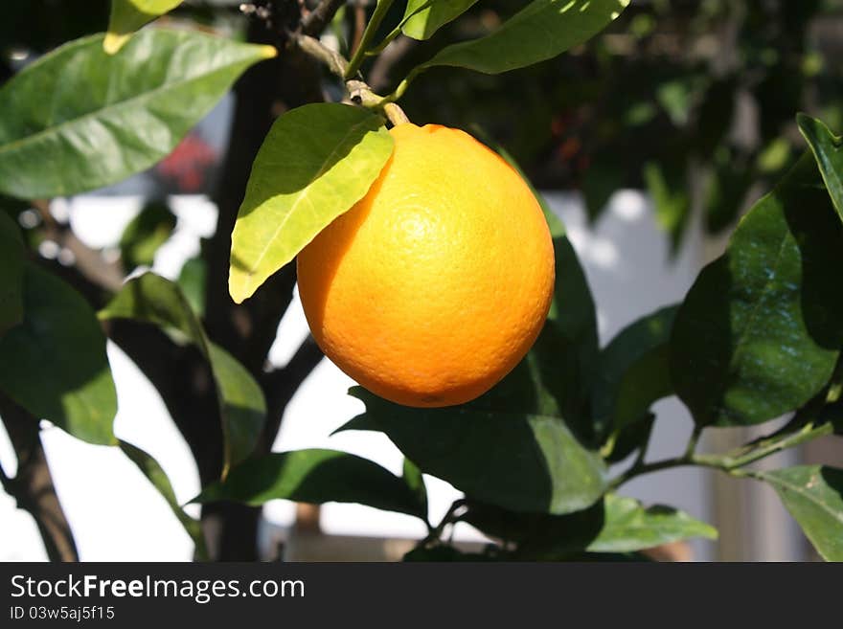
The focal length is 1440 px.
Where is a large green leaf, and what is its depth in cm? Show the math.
Location: (493, 454)
Edges: (359, 415), (604, 486)
Span in the image = √((604 − 359)² + (486 − 415)²) = 255 px
Actual span ≈ 8.2 cm
Distance = focal length × actual span ÷ span in the image = 1440 × 8.2 ÷ 255 = 46.3 cm
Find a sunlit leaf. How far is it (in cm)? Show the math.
Location: (315, 482)
Edges: (206, 487), (415, 495)
Span in the image = √((415 − 206)² + (495 − 487)²) = 209 px
Actual span ≈ 7.3 cm
Distance = focal length × actual span ÷ span in the image = 1440 × 7.3 ÷ 209 = 50.3 cm
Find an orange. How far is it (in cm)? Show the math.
Location: (432, 273)
Edges: (380, 395), (484, 146)
Span in the image = √((484 − 380)² + (395 − 146)²) = 270 px
Actual span ≈ 7.2 cm
Distance = focal length × actual span ÷ span in the image = 1440 × 7.2 ÷ 270 = 38.4 cm
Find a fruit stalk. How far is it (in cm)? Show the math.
Location: (352, 84)
Edges: (295, 34), (402, 123)
Span in the image = √((402 − 295)² + (123 − 34)²) = 139 px
Actual span ≈ 3.9 cm
Distance = focal length × actual span ÷ span in the image = 1440 × 3.9 ÷ 139 = 40.4 cm
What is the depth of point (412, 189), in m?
0.382
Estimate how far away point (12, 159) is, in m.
0.440
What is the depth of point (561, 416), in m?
0.493
